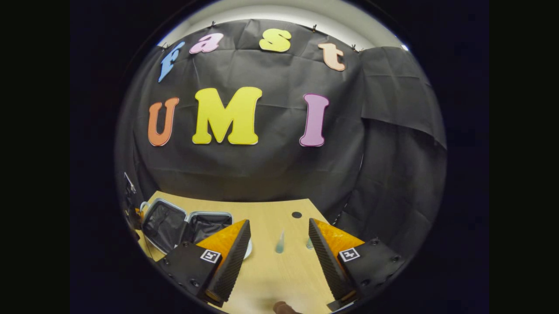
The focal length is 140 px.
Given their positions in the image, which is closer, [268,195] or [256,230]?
[256,230]

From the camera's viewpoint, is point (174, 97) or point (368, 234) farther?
point (368, 234)

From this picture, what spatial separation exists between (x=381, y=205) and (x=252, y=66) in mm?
1228

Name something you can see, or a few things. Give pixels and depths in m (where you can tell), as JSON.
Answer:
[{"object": "suitcase", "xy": [174, 224]}, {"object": "table", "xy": [271, 266], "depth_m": 0.405}, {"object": "small tube", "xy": [280, 244]}]

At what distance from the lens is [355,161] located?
894mm

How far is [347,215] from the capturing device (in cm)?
101.7

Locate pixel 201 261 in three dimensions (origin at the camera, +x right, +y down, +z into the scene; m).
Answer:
(-0.046, 0.062, 0.057)

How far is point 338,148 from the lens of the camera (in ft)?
2.710

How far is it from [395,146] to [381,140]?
115mm

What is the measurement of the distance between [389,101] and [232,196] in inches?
47.03

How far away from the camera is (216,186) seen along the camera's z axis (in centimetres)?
73.4

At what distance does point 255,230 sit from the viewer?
59.2cm

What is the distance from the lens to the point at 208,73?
1.657 ft

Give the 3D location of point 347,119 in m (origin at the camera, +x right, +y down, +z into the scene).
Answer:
(0.436, -0.363, 0.781)

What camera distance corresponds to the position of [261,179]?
0.773m

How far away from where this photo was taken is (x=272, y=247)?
501mm

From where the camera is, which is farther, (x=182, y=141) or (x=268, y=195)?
(x=268, y=195)

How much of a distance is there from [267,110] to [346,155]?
58.5 cm
